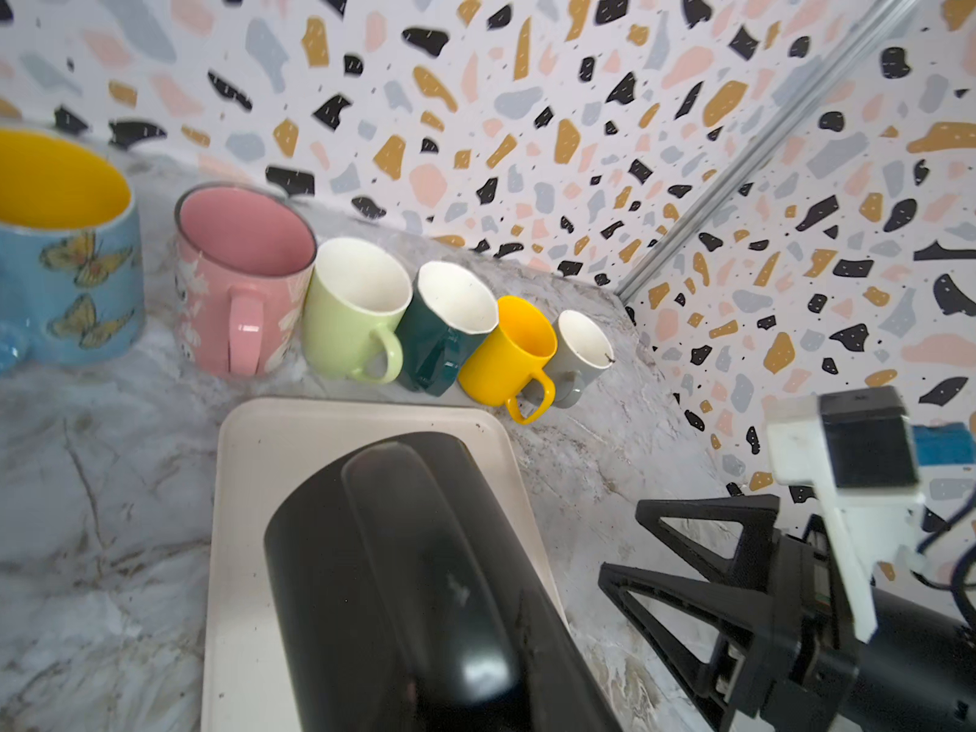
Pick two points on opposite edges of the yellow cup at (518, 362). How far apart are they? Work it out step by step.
Physical size ~ 11.1 cm
Edges: (495, 406), (544, 316)
Size in the image = sqrt((544 - 495)**2 + (406 - 316)**2) = 102 px
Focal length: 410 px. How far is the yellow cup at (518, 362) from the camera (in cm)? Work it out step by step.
Depth = focal length * physical size / size in the image = 410 * 11.1 / 102 = 44.6 cm
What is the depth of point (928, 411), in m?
0.542
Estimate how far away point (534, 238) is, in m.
0.725
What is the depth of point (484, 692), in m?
0.064
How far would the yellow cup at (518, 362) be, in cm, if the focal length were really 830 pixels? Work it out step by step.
Depth = focal length * physical size / size in the image = 830 * 11.1 / 102 = 90.3 cm
